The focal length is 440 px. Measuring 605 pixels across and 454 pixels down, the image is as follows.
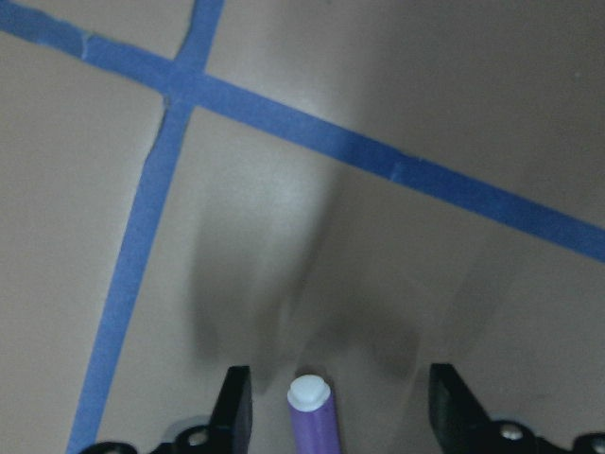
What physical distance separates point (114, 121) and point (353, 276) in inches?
3.64

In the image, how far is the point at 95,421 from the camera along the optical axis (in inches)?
6.67

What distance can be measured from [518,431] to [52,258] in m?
0.153

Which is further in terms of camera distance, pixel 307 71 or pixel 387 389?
pixel 387 389

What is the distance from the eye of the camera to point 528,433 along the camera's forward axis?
105mm

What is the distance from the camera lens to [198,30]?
0.132 m

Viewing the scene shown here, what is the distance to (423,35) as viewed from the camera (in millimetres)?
129

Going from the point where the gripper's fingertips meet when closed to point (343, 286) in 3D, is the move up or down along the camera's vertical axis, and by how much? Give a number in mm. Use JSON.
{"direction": "up", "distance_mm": 38}

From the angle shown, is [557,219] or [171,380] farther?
[171,380]

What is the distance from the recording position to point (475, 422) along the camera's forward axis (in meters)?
0.116

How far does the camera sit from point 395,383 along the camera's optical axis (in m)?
0.159

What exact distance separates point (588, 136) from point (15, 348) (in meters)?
0.210

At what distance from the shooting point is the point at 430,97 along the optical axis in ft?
0.437

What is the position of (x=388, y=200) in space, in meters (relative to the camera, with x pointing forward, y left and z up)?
(0.142, -0.027, 0.009)

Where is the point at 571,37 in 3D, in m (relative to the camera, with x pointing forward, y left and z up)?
(0.127, -0.078, 0.056)

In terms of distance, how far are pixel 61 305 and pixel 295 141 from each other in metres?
0.103

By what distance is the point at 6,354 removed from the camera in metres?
0.164

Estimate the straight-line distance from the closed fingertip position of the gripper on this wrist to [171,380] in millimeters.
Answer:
62

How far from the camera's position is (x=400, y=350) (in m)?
0.155

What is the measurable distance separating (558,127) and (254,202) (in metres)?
0.097

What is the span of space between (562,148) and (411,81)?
5.1 centimetres

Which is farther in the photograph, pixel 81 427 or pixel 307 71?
pixel 81 427

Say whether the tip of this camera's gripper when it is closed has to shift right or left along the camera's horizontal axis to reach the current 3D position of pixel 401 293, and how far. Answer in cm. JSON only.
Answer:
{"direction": "right", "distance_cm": 2.0}

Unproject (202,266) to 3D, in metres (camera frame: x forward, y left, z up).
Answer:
(0.151, 0.035, -0.013)

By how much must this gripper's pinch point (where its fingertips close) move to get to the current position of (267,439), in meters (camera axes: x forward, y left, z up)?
(0.007, 0.027, -0.023)
